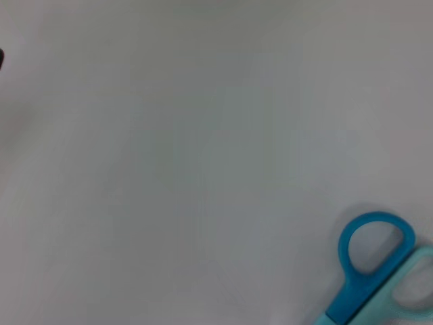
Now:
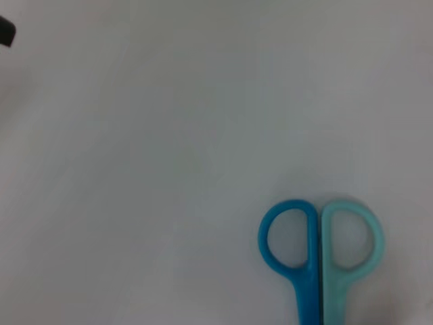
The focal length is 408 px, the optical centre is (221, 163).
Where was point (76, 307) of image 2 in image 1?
[81, 313]
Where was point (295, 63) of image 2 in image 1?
[263, 71]
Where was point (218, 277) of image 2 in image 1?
[208, 273]
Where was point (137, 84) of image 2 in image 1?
[124, 104]
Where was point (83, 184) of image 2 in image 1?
[82, 198]
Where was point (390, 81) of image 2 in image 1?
[349, 80]
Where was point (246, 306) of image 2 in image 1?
[236, 298]
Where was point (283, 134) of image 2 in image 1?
[257, 136]
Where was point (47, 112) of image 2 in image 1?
[47, 135]
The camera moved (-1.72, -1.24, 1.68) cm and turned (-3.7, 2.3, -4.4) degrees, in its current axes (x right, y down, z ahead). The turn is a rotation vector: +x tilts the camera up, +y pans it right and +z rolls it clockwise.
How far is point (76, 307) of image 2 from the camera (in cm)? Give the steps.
Same point in image 1: (81, 313)
Lens distortion: small
With the camera's turn undone = (81, 313) rotated by (3.7, -2.3, 4.4) degrees = (55, 274)
Parallax in y = 274 - 307 = -33 px
Pixels from centre = 274 - 163 = 111 px
Depth = (focal length · move down - pixels from centre · move ahead) / parallax = (408 · (-1.24) - 111 · 1.68) / (-33) = (-505.92 - 186.48) / (-33) = -692.4 / (-33) = 21.0 cm
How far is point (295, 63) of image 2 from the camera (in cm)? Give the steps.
Same point in image 1: (263, 71)
Lens distortion: small
With the camera's turn undone = (263, 71) rotated by (3.7, -2.3, 4.4) degrees = (255, 46)
Parallax in x = 255 - 295 = -40 px
Pixels from centre = 255 - 221 = 34 px
Depth = (focal length · move right - pixels from centre · move ahead) / parallax = (408 · (-1.72) - 34 · 1.68) / (-40) = (-701.76 - 57.12) / (-40) = -758.88 / (-40) = 19.0 cm
